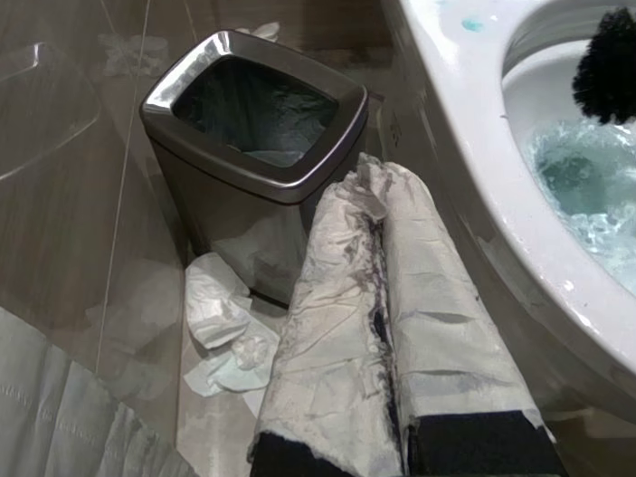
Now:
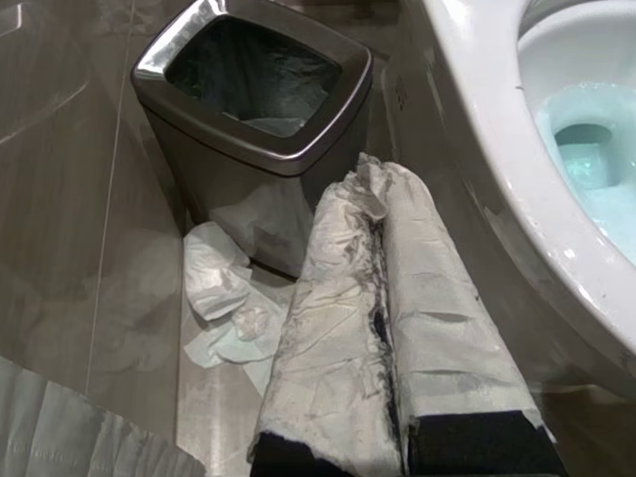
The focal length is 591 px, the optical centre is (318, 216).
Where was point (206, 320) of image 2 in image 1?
[207, 349]
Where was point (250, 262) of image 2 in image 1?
[250, 293]
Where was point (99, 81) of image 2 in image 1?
[109, 117]
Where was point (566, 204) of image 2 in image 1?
[549, 221]
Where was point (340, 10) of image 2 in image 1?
[337, 55]
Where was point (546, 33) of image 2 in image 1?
[530, 69]
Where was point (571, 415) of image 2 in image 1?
[567, 444]
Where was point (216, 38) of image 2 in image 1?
[220, 77]
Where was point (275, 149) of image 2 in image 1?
[275, 178]
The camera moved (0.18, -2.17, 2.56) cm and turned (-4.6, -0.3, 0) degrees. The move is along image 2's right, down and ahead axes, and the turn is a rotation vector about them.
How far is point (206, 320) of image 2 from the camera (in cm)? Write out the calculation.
In image 1: (207, 349)
Lens distortion: small
Corrected for the turn = (207, 349) rotated by (4.6, 0.3, 0) degrees = (212, 300)
Parallax in y = 300 - 320 = -20 px
Pixels from centre = 300 - 216 = 84 px
Depth = (focal length * move down - pixels from centre * move ahead) / parallax = (591 * (-2.17) - 84 * 2.56) / (-20) = (-1282.47 - 215.04) / (-20) = -1497.51 / (-20) = 74.9 cm
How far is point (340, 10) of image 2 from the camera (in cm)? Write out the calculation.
In image 1: (337, 55)
Lens distortion: small
Corrected for the turn = (337, 55) rotated by (4.6, 0.3, 0) degrees = (341, 3)
Parallax in y = 3 - 10 = -7 px, too small to triangulate
Depth by eye: about 110.6 cm
